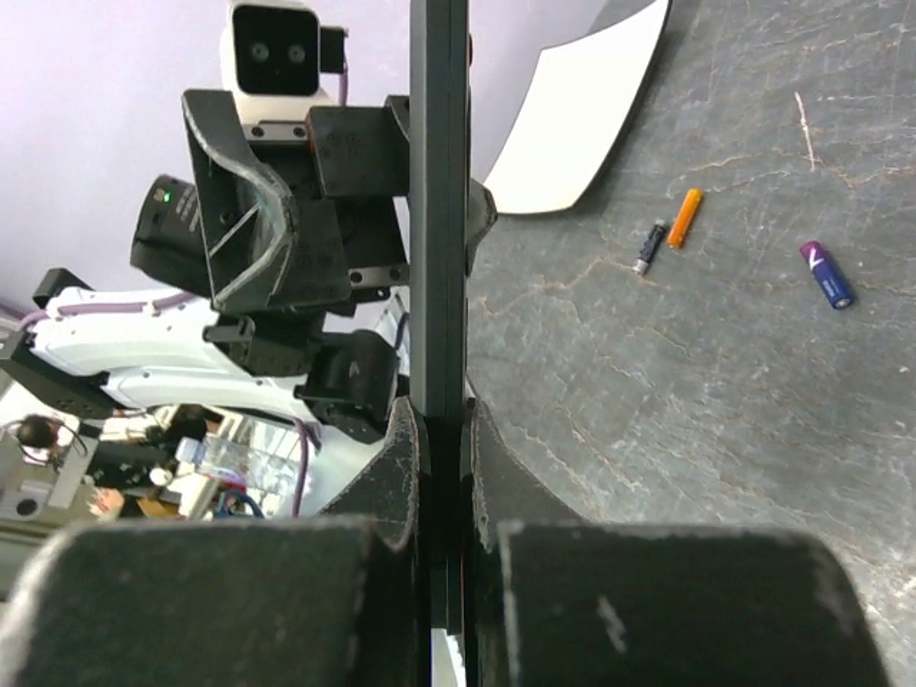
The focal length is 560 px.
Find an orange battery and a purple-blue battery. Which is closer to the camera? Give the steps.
Orange battery: at (694, 196), depth ≈ 39.3 cm
Purple-blue battery: at (822, 265), depth ≈ 29.4 cm
Comparison: 29.4 < 39.3
Answer: purple-blue battery
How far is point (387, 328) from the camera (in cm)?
76.8
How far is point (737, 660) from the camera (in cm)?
3.0
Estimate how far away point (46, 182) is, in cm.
64.7
